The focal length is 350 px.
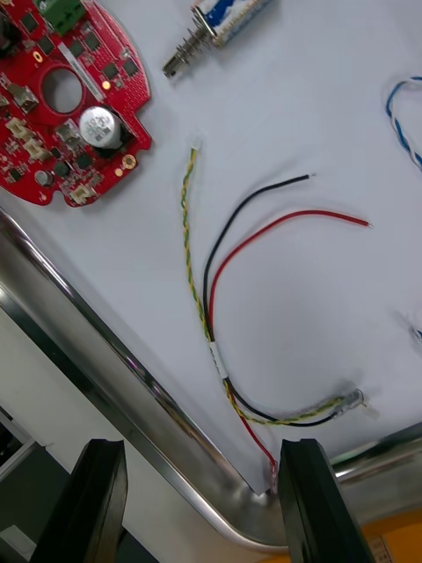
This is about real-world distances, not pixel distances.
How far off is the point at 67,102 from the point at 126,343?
127 millimetres

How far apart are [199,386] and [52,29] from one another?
189mm

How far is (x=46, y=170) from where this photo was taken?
0.532ft

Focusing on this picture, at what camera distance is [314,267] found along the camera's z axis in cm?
16.6

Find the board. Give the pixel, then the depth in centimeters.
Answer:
(67, 97), 15.7 centimeters

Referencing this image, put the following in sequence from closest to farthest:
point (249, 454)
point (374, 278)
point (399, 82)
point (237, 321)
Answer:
point (399, 82)
point (374, 278)
point (237, 321)
point (249, 454)

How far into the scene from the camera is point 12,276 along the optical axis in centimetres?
17.6

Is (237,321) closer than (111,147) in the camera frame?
No

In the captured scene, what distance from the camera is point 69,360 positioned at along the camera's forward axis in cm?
17.9

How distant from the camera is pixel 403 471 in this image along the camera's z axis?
18.3cm

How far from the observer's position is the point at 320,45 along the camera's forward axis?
135 millimetres

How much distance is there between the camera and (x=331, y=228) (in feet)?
0.520

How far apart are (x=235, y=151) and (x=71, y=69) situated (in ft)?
0.264

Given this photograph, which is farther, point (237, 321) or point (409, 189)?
point (237, 321)

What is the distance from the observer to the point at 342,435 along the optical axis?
0.646ft

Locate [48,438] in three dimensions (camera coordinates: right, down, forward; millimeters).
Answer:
(-114, 116, 253)

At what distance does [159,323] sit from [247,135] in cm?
10.6

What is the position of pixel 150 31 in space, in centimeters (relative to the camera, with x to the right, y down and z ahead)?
(-2.2, -10.6, 14.5)
